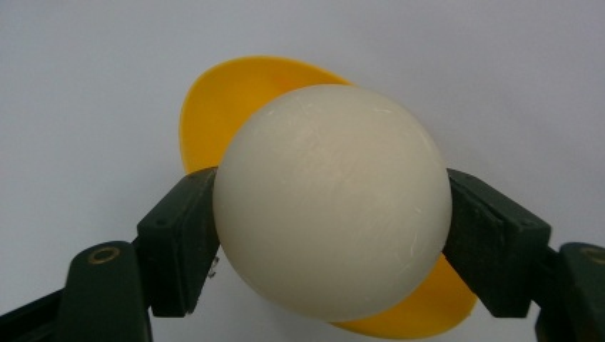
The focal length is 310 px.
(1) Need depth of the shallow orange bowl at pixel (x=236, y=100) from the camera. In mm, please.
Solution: Roughly 133 mm.
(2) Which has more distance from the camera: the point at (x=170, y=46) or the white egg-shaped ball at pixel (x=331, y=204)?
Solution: The point at (x=170, y=46).
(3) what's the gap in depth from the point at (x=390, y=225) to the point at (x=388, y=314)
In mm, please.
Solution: Roughly 30 mm.
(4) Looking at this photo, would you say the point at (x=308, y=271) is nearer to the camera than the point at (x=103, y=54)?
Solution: Yes.
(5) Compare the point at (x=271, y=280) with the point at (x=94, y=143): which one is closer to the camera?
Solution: The point at (x=271, y=280).
